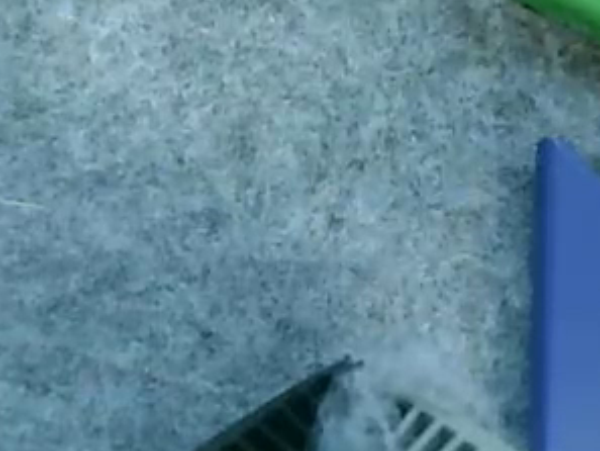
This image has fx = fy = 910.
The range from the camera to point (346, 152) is 0.14 m.
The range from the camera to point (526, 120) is 0.13 m.
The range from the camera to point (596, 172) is 0.13 m.
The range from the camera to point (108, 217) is 0.14 m.
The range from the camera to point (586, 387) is 0.12 m.
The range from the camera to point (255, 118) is 0.14 m.
